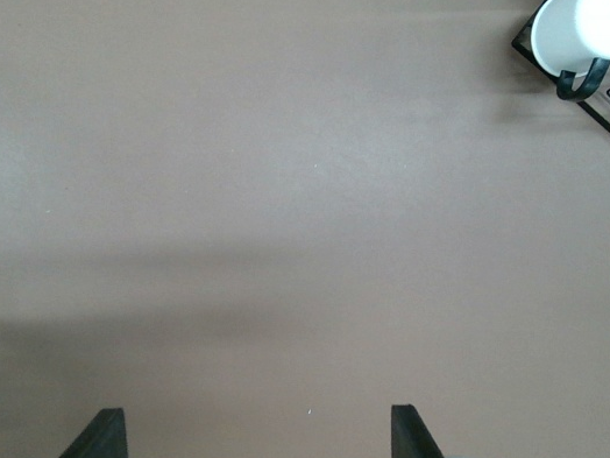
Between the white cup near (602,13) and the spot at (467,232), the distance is 0.27 m.
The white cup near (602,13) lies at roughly 0.43 m from the camera.
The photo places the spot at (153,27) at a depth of 0.56 m.
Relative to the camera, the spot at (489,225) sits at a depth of 0.60 m.
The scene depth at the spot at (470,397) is 0.61 m.
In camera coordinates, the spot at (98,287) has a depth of 0.58 m.
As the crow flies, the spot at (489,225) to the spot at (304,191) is 0.25 m.
